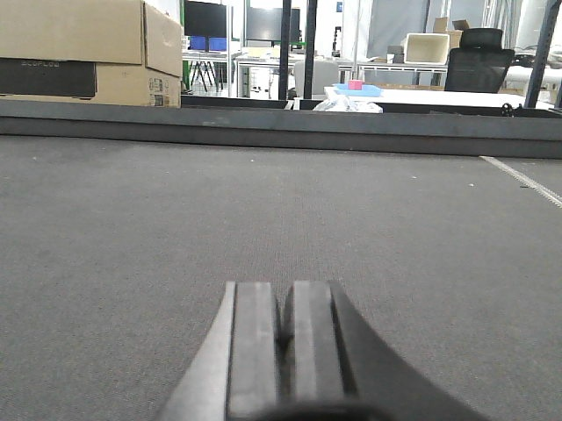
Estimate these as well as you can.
Not the pixel distance, the real one: how far is the spot at pixel (488, 124) from the spot at pixel (315, 388)? Answer in a sentence. -> They're about 95.4 centimetres apart.
Not the pixel distance, the real one: how far is the spot at pixel (507, 161) from the spot at pixel (395, 359)? Answer in a sentence. -> They're about 89.0 centimetres apart.
Not the pixel distance, the real one: how far is the spot at pixel (312, 246) from the spot at pixel (84, 188)? Answer in a sentence. -> They're about 40.3 centimetres apart.
Is the spot at pixel (315, 388) nearer than 4 centimetres to the camera or not? -> No
Give the depth of the spot at pixel (488, 124) relative to the camera. Tell me briefly. -> Depth: 91.0 centimetres.
How far back from the lens is the spot at pixel (507, 161)? Answer in a sentence. -> Its depth is about 86.1 centimetres.
